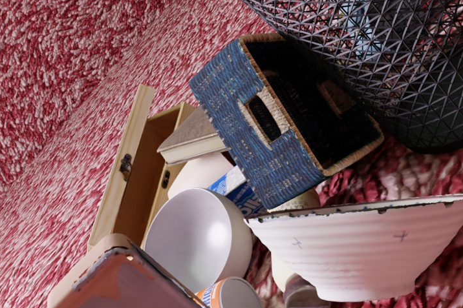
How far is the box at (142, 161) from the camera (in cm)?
87.9
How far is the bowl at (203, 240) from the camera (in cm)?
67.4
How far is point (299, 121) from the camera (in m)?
0.550
